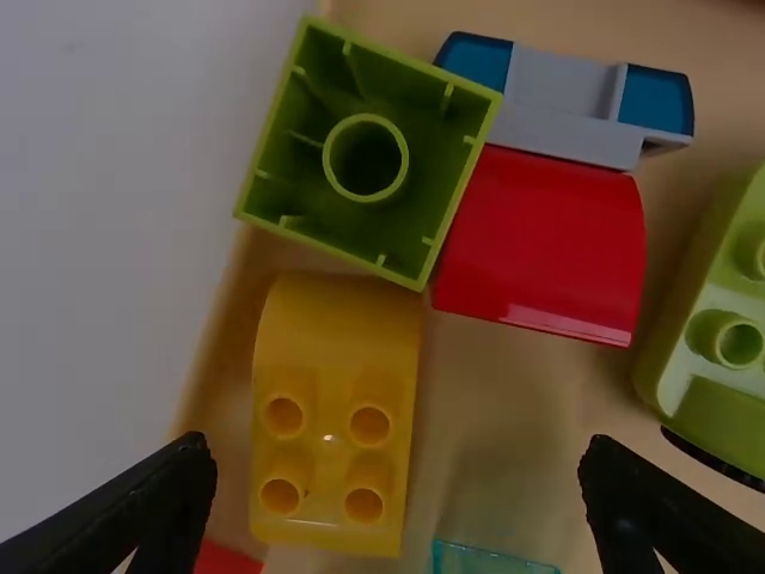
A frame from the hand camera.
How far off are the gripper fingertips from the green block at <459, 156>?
6.1 centimeters
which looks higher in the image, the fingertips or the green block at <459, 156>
the green block at <459, 156>
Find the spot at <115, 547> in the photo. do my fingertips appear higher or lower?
higher
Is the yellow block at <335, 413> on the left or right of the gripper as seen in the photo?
left
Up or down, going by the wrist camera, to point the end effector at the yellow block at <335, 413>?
up
